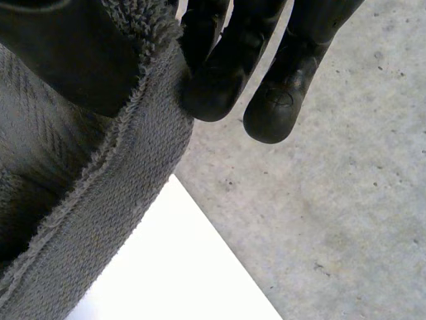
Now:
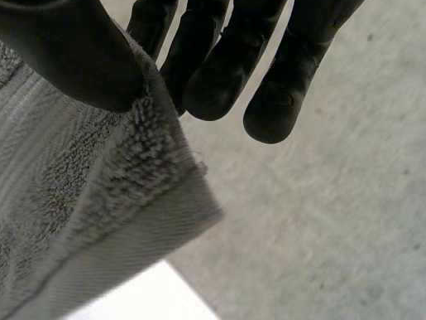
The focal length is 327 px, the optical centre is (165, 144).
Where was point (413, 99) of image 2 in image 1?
out of view
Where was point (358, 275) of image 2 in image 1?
out of view
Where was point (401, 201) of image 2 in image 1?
out of view
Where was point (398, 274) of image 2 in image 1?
out of view
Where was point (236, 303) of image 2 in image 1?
out of view
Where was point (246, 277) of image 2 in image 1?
out of view
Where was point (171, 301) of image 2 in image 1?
out of view
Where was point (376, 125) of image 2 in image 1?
out of view
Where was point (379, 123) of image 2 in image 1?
out of view
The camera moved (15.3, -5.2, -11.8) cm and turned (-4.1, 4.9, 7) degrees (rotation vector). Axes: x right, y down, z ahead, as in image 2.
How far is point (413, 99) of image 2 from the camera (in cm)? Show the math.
Match in image 1: out of view, so can't triangulate
Depth ≈ 55.9 cm
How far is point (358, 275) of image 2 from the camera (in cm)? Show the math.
Match in image 1: out of view, so can't triangulate
Depth ≈ 60.3 cm
